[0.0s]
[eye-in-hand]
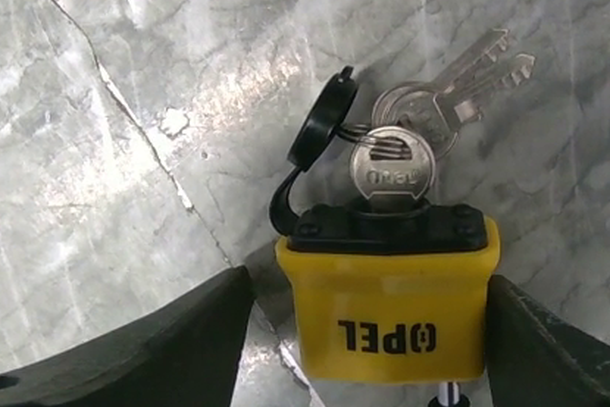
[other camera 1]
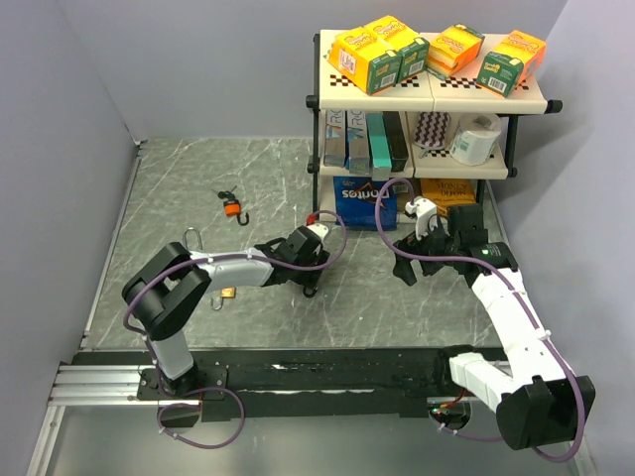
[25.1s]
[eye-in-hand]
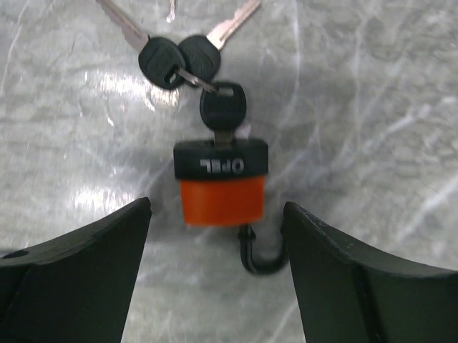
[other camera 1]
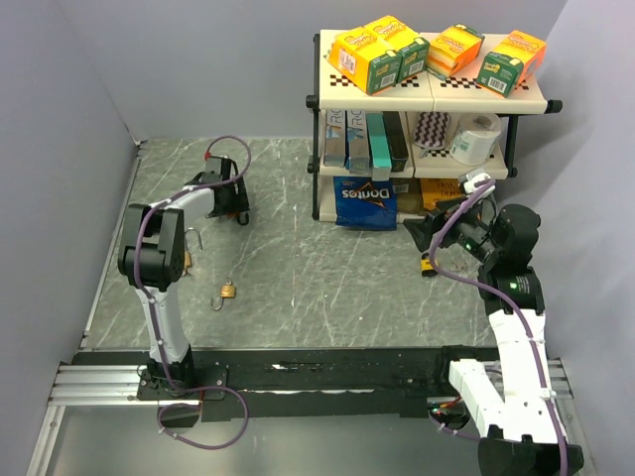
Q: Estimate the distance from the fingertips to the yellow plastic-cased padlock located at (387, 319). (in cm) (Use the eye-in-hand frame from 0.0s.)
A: Close to 2.2 cm.
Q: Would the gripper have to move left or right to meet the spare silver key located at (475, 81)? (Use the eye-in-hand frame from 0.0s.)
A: Right, judging by the image.
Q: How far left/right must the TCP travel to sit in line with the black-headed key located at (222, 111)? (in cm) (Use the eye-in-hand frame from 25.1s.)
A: It comes to 0.3 cm right.
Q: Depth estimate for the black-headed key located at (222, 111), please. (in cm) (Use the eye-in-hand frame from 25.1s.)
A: Depth: 13.4 cm.
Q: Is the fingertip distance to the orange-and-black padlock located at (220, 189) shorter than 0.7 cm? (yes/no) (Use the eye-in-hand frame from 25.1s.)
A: no
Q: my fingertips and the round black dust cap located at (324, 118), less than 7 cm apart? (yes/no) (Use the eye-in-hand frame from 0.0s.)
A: yes
